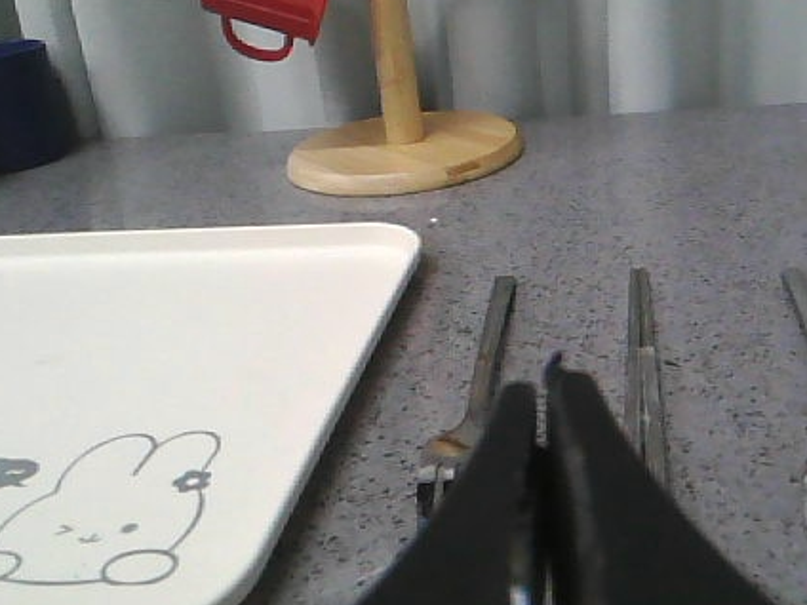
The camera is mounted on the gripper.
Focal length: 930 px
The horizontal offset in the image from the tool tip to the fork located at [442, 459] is 3.0 centimetres to the left.
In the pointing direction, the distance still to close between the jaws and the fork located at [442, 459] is 13.1 centimetres.
